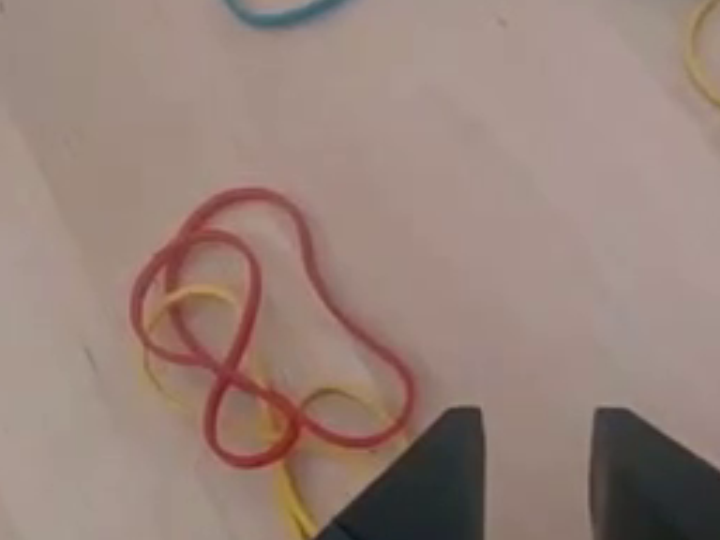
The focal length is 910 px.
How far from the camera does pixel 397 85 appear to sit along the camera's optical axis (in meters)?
0.225

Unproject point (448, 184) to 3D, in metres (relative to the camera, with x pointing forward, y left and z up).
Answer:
(0.215, -0.021, 0.020)

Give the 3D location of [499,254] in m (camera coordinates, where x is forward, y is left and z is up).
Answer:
(0.208, -0.032, 0.004)

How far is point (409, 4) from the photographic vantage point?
0.229m

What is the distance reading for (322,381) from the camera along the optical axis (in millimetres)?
213

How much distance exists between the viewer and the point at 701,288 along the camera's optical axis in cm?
19.3

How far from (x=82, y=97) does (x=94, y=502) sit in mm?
105

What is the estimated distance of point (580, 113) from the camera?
21.0 cm

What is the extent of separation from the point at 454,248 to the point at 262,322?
0.049 m

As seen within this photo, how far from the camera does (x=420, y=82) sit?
0.224m

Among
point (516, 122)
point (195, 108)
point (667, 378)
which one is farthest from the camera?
point (195, 108)

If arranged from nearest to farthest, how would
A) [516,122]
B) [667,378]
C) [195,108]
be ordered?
[667,378] → [516,122] → [195,108]

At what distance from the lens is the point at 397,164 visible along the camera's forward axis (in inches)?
8.68

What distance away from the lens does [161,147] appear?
240 millimetres

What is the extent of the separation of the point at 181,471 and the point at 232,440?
0.048 feet

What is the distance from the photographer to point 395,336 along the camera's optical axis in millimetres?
211

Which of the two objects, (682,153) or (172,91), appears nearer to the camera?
(682,153)

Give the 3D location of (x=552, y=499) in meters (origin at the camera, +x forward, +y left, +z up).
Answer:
(0.192, -0.042, -0.049)

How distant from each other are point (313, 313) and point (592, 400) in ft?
0.223

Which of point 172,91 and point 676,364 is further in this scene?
point 172,91

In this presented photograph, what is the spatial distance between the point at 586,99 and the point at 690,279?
0.160ft

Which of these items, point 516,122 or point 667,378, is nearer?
point 667,378

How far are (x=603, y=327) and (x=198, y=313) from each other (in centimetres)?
9.7
